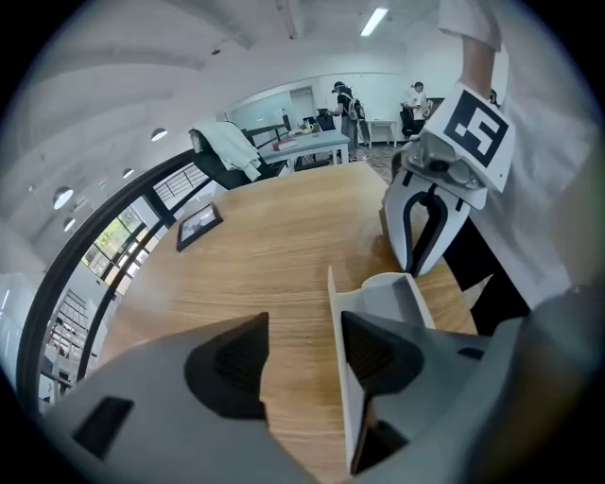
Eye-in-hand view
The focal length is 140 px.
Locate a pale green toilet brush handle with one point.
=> Not in the image.
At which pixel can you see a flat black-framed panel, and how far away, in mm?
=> (198, 225), 381 millimeters
